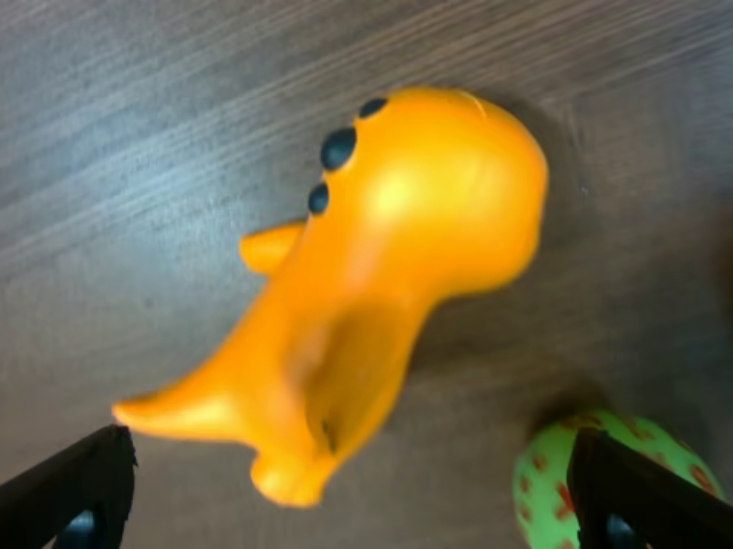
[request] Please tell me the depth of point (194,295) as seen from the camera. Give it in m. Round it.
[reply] 0.21
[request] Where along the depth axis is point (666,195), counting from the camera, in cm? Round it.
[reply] 18
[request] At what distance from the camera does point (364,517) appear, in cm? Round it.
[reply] 23
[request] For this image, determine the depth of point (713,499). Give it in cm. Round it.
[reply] 7
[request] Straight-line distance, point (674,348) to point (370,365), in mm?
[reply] 132
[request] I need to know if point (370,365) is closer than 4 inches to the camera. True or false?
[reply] false
